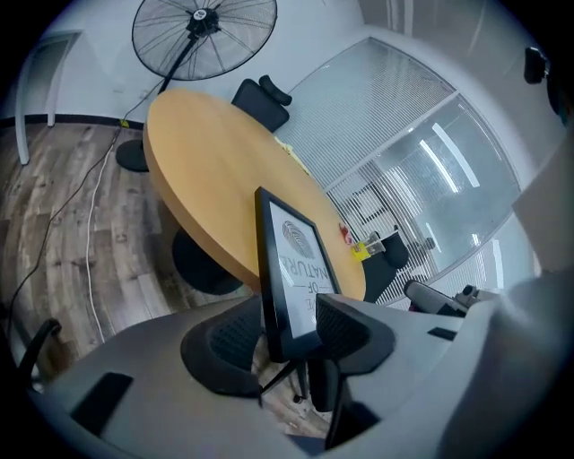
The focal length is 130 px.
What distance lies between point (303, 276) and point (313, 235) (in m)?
0.114

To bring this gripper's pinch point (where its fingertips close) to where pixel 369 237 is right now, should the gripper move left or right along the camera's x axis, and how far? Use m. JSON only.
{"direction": "right", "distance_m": 0.351}

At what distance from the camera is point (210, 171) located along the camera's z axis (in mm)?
150

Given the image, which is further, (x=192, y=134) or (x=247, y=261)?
(x=192, y=134)

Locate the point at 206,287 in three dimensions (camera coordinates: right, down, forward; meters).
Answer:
(-0.465, 0.335, 0.674)

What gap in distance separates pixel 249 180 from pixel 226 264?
0.487 ft

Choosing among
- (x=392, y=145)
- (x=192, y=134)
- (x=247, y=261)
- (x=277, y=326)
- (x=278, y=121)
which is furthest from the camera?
(x=278, y=121)

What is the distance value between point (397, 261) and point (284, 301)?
987 millimetres

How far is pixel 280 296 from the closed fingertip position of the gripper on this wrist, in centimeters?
1.5

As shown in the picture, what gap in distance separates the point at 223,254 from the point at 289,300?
0.075 m

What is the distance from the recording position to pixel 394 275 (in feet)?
2.654

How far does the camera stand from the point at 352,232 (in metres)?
1.000

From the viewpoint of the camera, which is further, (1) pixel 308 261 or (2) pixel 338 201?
(2) pixel 338 201

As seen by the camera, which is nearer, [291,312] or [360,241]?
[291,312]

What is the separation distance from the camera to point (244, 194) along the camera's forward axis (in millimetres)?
181

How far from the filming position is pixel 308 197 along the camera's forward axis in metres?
0.441

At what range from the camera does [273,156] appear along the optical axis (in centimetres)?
44.0

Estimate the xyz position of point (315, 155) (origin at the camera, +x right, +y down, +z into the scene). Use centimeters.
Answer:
(23.1, -62.3, 104.8)

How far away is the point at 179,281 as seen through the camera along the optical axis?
1.954ft

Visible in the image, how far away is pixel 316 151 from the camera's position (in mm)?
1038

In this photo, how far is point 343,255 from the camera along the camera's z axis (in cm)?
39.9

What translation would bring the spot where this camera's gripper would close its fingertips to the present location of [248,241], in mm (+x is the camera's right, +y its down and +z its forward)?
(-49, -40, 30)

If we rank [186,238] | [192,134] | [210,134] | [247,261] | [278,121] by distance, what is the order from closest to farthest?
[247,261] → [192,134] → [210,134] → [186,238] → [278,121]

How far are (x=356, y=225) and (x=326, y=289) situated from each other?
0.943 metres

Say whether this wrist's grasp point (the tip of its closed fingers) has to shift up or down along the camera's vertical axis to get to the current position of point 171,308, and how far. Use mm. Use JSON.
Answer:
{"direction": "down", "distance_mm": 336}

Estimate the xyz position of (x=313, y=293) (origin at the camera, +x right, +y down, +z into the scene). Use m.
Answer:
(0.032, 0.080, 0.157)

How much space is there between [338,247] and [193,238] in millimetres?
382
